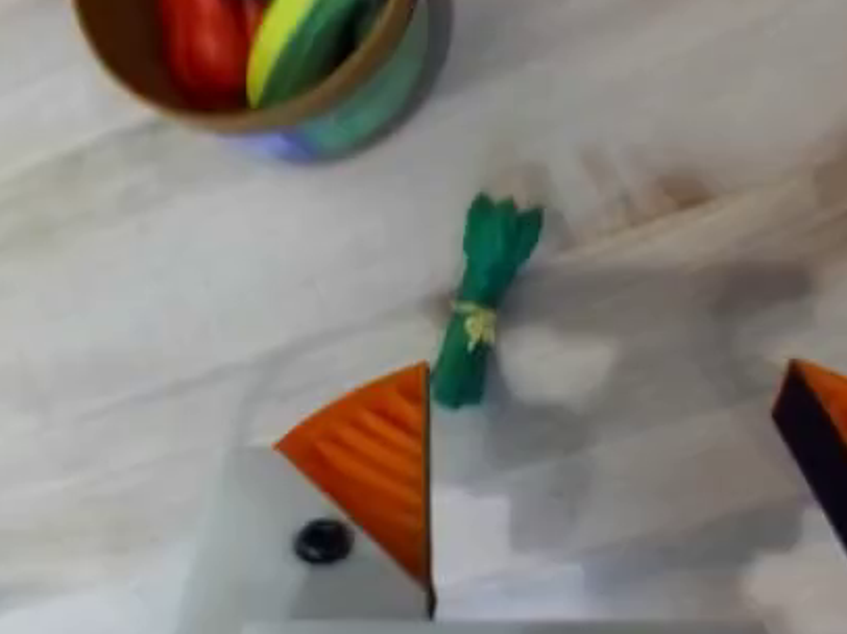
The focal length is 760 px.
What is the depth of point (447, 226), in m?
0.366
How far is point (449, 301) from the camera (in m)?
0.365
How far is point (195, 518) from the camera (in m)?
0.392
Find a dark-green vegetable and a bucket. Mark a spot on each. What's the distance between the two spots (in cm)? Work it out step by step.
Dark-green vegetable: at (487, 297), depth ≈ 34.2 cm
Bucket: at (286, 117), depth ≈ 28.7 cm
Offset in the image plane ≈ 10.2 cm
Depth offset = 34.2 - 28.7 = 5.5 cm
Distance = sqrt(offset in the image plane^2 + depth offset^2) = sqrt(10.2^2 + 5.5^2) = 11.6 cm
